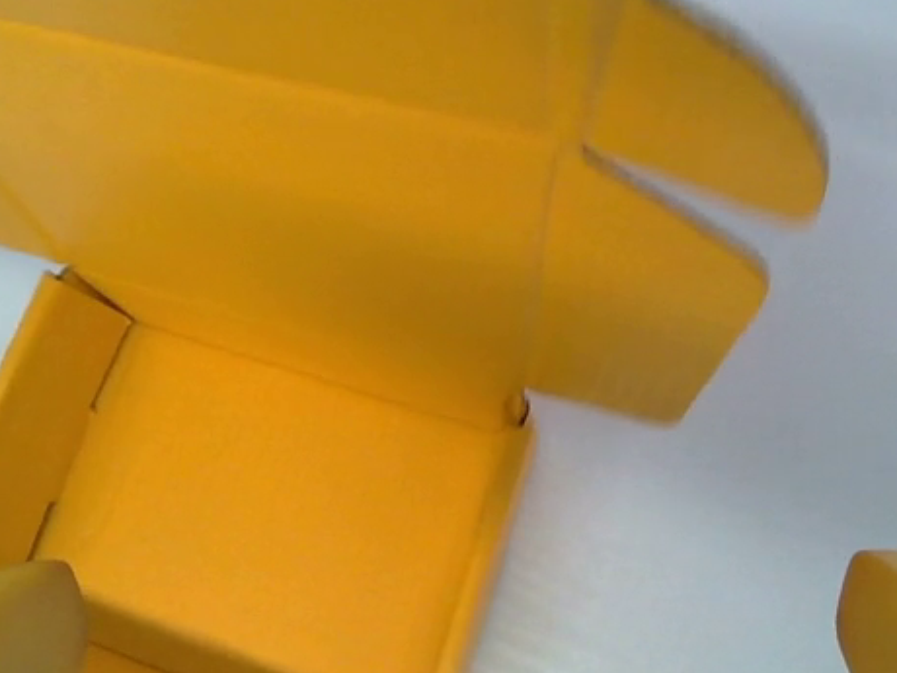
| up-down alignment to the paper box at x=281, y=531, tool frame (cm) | 9 down |
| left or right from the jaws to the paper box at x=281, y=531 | left |
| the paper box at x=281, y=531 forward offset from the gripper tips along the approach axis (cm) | 11 |
